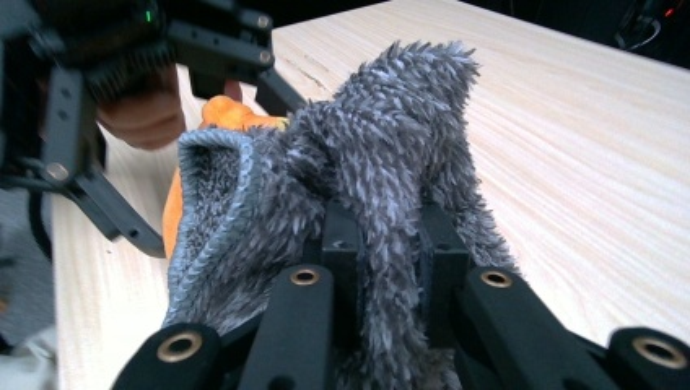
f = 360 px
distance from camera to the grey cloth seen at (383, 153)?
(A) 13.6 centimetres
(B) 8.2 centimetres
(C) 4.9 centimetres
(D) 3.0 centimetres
B
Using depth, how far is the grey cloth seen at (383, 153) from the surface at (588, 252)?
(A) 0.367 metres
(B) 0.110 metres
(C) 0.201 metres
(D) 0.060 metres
C
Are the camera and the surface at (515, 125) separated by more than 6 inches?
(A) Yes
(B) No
A
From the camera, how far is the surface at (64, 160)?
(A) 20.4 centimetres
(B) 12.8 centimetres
B
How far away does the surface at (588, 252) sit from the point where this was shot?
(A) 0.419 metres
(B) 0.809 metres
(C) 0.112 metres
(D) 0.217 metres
D
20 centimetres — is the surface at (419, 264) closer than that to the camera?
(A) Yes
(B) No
A
